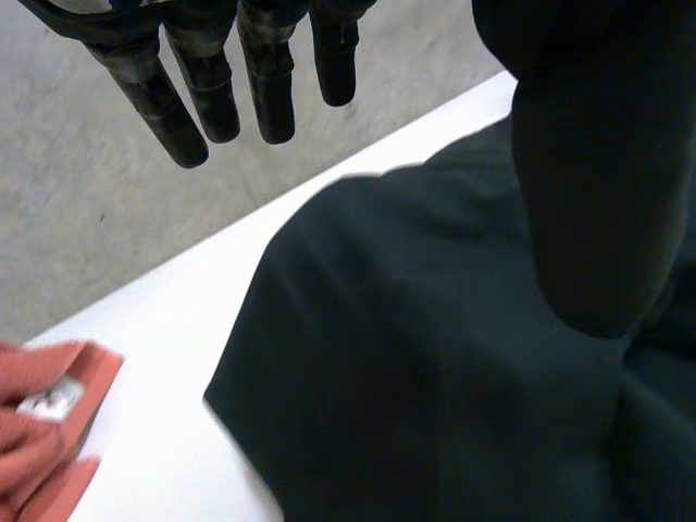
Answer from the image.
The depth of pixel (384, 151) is 70.2 cm.
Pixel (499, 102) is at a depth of 68.2 cm.
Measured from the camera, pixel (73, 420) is 34.2 cm away.
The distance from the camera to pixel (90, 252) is 60.1 cm.
